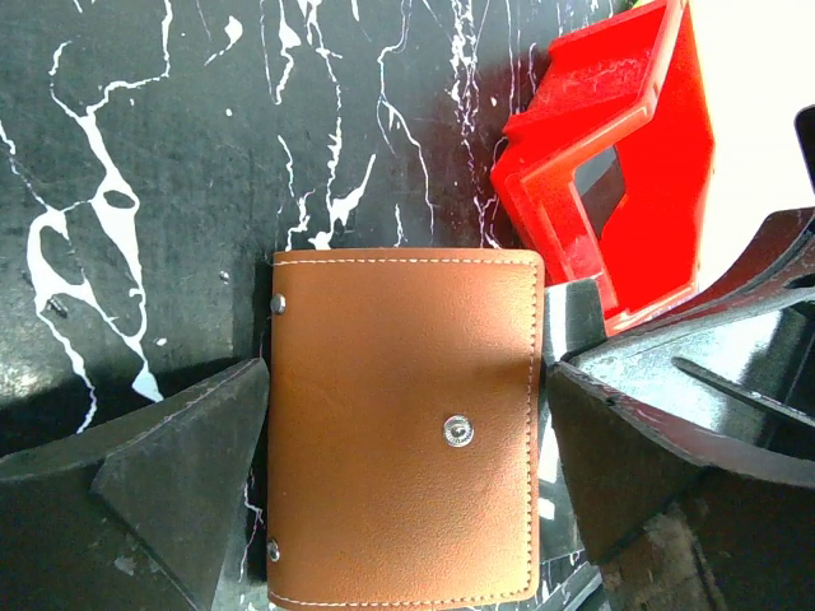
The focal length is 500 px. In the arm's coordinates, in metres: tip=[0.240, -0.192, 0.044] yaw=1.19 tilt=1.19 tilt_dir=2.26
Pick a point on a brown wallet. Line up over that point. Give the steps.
Brown wallet: pixel (405, 349)
Going straight down, the gripper lands at: (403, 374)
Gap right in the image ≈ -0.005 m
Gap up in the image ≈ 0.008 m
Image right, in the arm's axes = (cos(yaw), sin(yaw)) = (cos(1.19), sin(1.19)) = (0.372, 0.928)
Image up, in the arm's axes = (-sin(yaw), cos(yaw)) = (-0.928, 0.372)
Move = gap right * image right + gap up * image up = -0.005 * (0.372, 0.928) + 0.008 * (-0.928, 0.372) = (-0.009, -0.002) m
Target = tip + move = (0.240, -0.192) + (-0.009, -0.002) = (0.231, -0.194) m
Length of the move = sqrt((-0.009)^2 + (-0.002)^2) = 0.009 m
Lined up before the move (within 0.02 m)? 0.009 < 0.02, so yes
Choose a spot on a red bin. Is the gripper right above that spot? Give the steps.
Red bin: pixel (620, 88)
Going straight down, the gripper lands at: (403, 374)
Gap right in the image ≈ 0.116 m
Gap up in the image ≈ 0.130 m
Image right, in the arm's axes = (cos(yaw), sin(yaw)) = (cos(1.19), sin(1.19)) = (0.372, 0.928)
Image up, in the arm's axes = (-sin(yaw), cos(yaw)) = (-0.928, 0.372)
Move = gap right * image right + gap up * image up = 0.116 * (0.372, 0.928) + 0.130 * (-0.928, 0.372) = (-0.077, 0.156) m
Target = tip + move = (0.240, -0.192) + (-0.077, 0.156) = (0.163, -0.036) m
Length of the move = sqrt((-0.077)^2 + 0.156^2) = 0.174 m
Lined up (within 0.02 m)? 0.174 >= 0.02, so no
